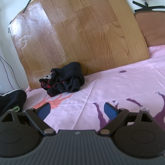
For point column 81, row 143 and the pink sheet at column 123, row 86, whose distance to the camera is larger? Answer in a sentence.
I think the pink sheet at column 123, row 86.
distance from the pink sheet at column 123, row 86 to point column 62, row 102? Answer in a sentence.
My estimate is 0.215 meters.
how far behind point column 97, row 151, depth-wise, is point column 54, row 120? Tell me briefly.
Close to 0.202 meters.
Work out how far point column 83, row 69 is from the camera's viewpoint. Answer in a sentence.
It's roughly 0.491 meters from the lens.
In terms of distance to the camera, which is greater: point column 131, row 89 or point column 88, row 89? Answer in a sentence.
Point column 88, row 89 sits farther back.
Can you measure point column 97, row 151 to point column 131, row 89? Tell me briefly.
approx 0.240 meters
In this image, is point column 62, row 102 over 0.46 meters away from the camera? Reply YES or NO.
NO.
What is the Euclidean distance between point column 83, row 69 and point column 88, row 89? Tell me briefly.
~0.175 meters
